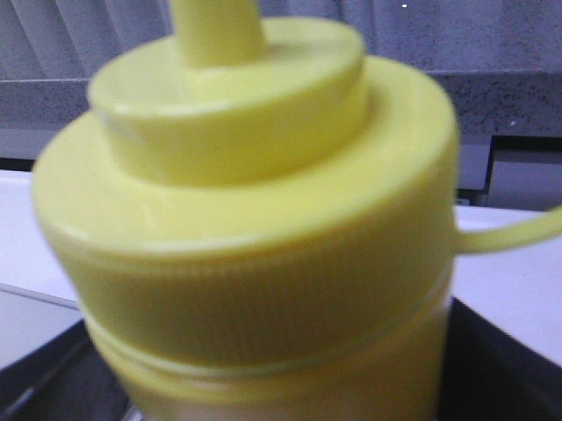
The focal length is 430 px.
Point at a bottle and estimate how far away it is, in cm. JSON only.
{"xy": [244, 205], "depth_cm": 4.9}
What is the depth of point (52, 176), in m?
0.06
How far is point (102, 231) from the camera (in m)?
0.05
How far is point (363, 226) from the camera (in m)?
0.05
